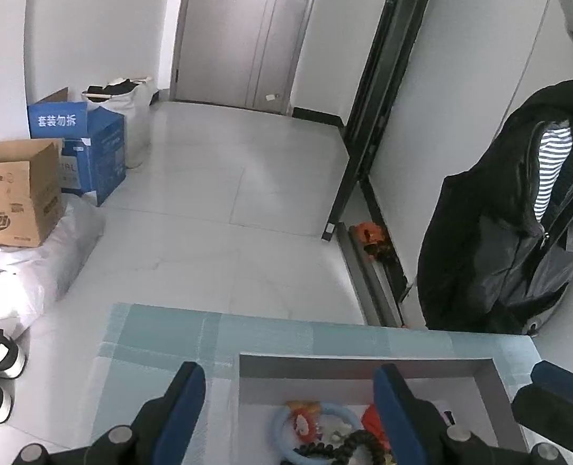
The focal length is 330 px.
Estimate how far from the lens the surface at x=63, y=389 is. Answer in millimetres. 501 millimetres
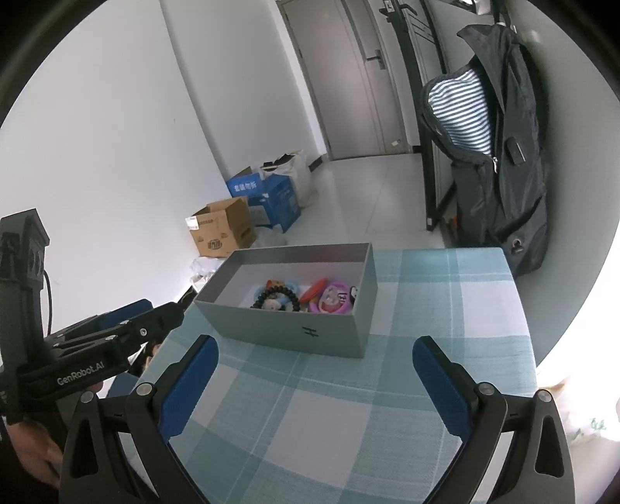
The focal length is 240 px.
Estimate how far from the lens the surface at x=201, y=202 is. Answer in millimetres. 1096 millimetres
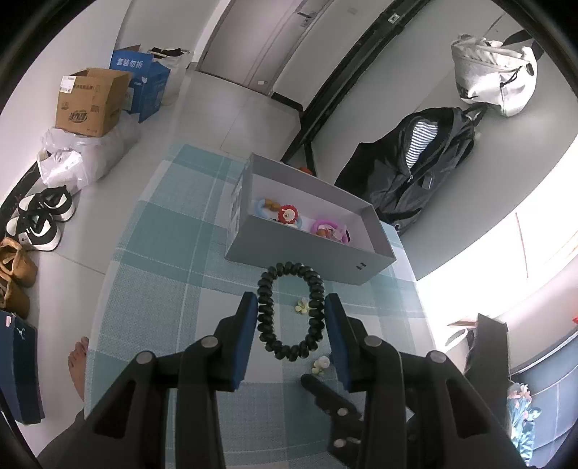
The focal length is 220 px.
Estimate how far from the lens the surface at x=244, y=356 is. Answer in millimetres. 80 millimetres
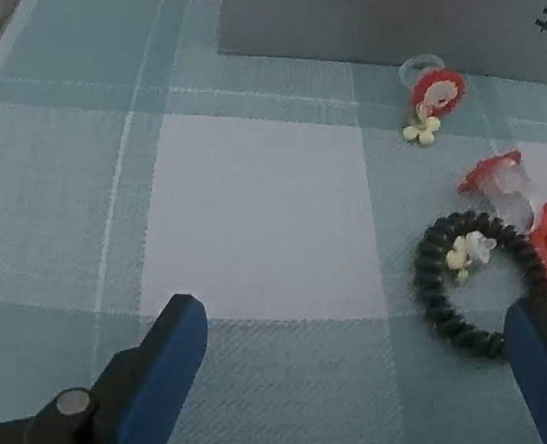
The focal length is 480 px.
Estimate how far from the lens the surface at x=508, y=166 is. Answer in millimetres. 154 millimetres
